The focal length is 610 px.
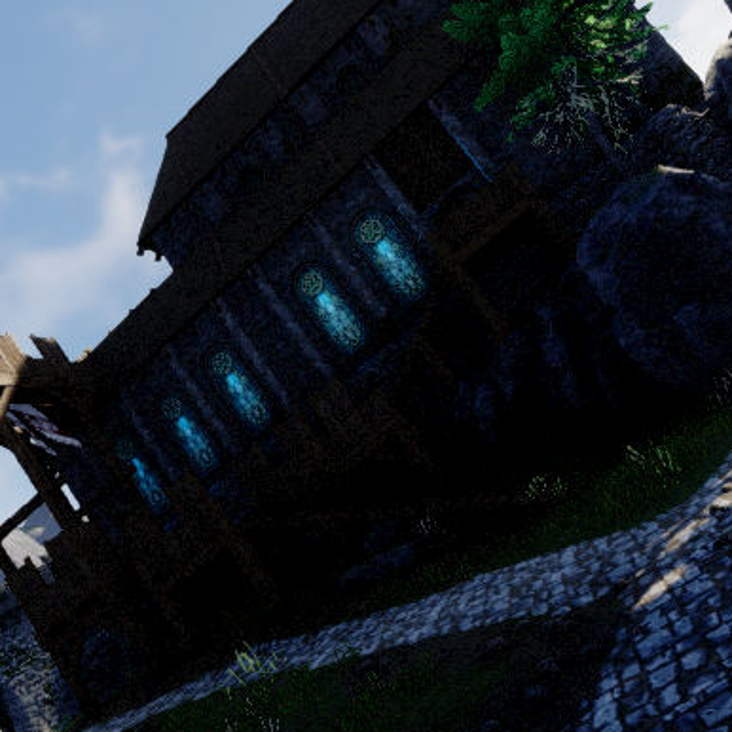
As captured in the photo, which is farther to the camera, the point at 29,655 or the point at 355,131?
the point at 29,655

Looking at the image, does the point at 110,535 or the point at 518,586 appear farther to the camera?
the point at 110,535

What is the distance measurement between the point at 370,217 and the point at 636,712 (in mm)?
20575

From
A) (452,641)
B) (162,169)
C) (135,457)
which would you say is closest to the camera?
(452,641)

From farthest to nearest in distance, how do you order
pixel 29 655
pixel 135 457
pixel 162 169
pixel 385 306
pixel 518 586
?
pixel 29 655, pixel 162 169, pixel 135 457, pixel 385 306, pixel 518 586

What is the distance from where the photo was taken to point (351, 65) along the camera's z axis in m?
27.6

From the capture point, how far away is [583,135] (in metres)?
21.8

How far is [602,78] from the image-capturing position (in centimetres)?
2042

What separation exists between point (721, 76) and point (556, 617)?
687 inches

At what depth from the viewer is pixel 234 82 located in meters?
31.7

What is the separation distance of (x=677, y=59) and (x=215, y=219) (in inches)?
768

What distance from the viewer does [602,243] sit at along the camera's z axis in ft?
56.7

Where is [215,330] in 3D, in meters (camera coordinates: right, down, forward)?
(-6.18, -1.28, 25.27)

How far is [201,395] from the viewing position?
976 inches

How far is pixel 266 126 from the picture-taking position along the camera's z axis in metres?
28.2

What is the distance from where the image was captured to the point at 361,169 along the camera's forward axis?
78.6 ft

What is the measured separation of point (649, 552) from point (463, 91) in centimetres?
1875

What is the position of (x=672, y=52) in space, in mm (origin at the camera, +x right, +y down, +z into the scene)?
(11279, -11322, 24051)

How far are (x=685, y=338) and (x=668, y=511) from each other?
784 centimetres

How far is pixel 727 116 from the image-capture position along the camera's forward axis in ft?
63.5

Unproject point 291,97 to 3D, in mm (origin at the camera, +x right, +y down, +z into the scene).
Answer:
(-3251, -11400, 28069)

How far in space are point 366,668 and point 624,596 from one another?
4.76 m

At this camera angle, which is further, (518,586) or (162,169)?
(162,169)
